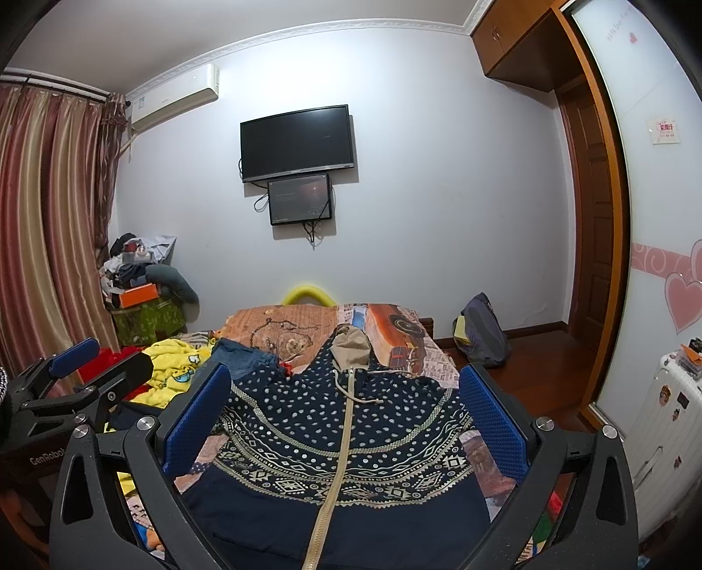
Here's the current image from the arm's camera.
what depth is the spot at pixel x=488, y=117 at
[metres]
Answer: roughly 1.437 m
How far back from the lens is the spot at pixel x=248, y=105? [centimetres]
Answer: roughly 150.5 cm
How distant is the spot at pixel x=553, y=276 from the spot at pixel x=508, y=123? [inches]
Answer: roughly 49.0 in
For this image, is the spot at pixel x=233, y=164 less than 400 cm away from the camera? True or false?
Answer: true
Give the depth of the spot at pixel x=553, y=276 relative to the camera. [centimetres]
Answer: roughly 170.1 cm
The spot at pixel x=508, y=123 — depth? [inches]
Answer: roughly 56.4 in
